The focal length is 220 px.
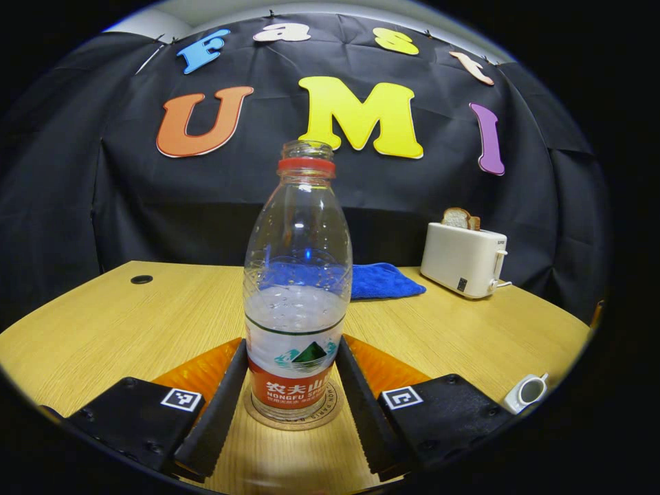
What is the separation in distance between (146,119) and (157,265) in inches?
20.42

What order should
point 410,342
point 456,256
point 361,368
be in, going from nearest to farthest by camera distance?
1. point 361,368
2. point 410,342
3. point 456,256

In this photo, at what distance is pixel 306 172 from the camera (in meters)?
0.099

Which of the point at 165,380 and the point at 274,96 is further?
the point at 274,96

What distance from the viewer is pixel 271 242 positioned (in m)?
0.096

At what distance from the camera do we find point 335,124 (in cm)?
46.1

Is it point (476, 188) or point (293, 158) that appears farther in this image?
point (476, 188)

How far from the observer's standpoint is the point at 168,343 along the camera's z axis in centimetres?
18.1

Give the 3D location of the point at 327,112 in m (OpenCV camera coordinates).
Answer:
(0.009, -0.379, 0.450)

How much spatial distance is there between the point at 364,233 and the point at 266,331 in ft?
1.463

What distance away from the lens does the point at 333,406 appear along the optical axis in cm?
13.2

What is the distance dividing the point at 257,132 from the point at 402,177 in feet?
1.231

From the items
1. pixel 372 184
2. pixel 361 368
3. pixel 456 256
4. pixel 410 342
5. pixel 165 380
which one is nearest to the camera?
pixel 165 380

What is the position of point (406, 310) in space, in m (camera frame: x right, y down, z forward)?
(0.130, 0.116, 0.337)

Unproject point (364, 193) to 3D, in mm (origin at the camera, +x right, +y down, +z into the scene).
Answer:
(82, -142, 496)

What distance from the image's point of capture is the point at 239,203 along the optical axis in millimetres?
458

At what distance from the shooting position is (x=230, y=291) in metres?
0.354

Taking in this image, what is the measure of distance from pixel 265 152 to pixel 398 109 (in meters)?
0.390

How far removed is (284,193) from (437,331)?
29.6cm

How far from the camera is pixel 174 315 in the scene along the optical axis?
9.52 inches

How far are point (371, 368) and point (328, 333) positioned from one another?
34mm

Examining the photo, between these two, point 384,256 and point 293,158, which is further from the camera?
point 384,256

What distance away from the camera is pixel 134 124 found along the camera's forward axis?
1.171ft
